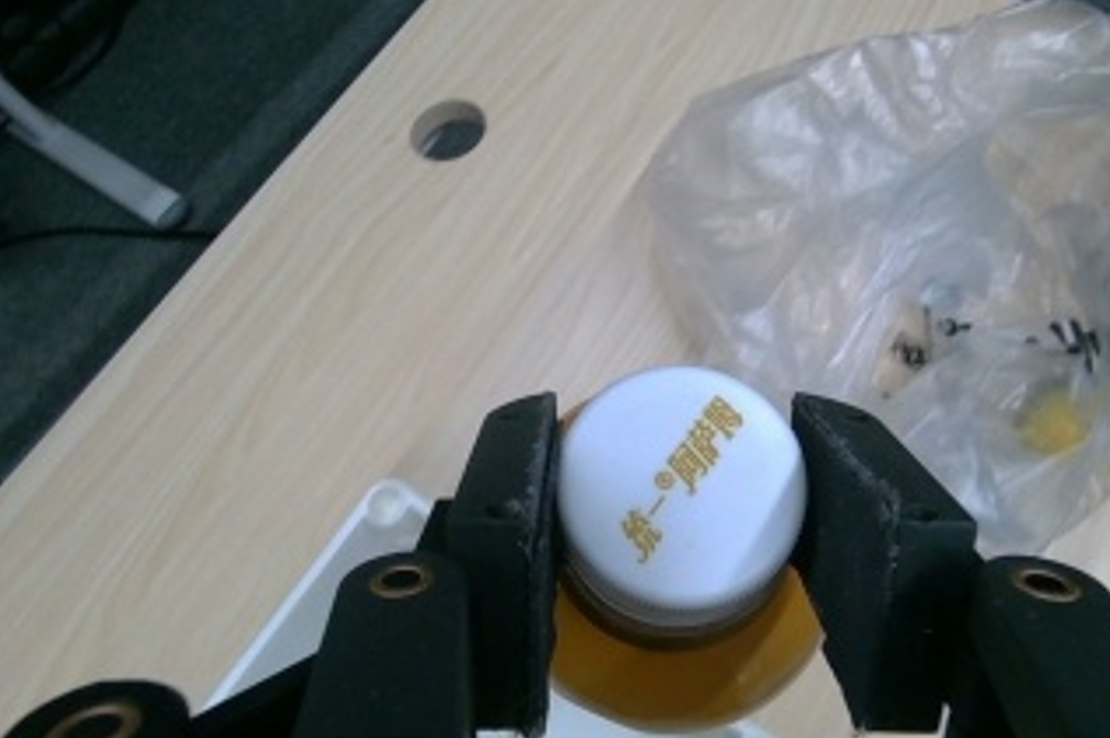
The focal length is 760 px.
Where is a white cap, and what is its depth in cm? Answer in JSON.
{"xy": [677, 470], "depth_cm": 8.9}
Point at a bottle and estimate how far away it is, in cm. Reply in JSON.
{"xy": [688, 627], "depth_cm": 9.1}
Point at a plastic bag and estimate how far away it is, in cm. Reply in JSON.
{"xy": [933, 257], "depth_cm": 35.6}
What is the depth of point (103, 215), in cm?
138.7
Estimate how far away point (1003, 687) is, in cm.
6.2
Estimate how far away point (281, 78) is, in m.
1.467
